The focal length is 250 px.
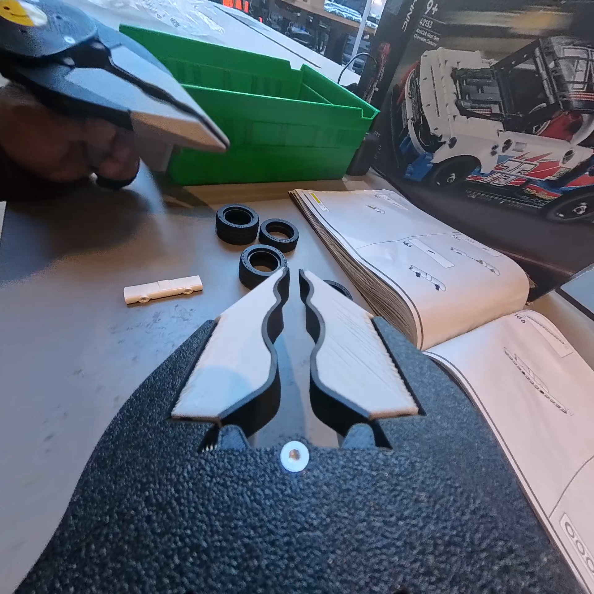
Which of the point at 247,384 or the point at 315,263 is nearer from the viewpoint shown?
the point at 247,384

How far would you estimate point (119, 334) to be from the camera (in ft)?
0.578

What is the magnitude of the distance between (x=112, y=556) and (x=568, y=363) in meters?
0.366

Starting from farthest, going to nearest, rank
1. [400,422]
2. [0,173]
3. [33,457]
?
[0,173] > [33,457] > [400,422]

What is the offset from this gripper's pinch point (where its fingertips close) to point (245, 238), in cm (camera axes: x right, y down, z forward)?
(-5.3, -4.6, 10.4)

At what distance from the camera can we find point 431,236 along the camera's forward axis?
1.022 feet

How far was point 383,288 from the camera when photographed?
23.1cm

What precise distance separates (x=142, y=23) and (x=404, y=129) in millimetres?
524

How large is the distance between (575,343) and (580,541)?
22.6cm

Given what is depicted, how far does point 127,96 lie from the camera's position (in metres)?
0.172

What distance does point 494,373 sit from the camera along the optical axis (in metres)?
0.201

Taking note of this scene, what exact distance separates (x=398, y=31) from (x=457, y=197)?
0.886ft

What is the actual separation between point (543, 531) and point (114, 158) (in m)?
0.415

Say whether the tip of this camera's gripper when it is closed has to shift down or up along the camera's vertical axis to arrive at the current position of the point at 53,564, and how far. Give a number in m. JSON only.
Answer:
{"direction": "down", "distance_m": 0.058}

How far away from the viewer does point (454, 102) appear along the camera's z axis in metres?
0.339

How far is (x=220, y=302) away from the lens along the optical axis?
0.212 metres

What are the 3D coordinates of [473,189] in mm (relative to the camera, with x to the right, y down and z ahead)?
(242, -147, 342)

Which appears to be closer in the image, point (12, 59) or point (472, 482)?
point (472, 482)

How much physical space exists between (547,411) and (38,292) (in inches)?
16.07

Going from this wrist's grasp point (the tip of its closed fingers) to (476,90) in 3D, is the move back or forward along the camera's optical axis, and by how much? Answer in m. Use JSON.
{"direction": "forward", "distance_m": 0.162}

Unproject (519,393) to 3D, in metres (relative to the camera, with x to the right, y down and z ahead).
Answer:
(0.183, 0.079, 0.204)

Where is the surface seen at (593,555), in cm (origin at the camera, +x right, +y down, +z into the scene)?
(18.0, 15.7, 15.2)

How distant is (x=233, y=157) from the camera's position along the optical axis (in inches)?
11.88

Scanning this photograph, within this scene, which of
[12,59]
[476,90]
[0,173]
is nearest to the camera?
[12,59]

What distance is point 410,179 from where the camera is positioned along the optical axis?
420mm

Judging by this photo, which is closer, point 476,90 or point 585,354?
point 585,354

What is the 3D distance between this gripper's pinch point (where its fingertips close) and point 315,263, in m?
0.123
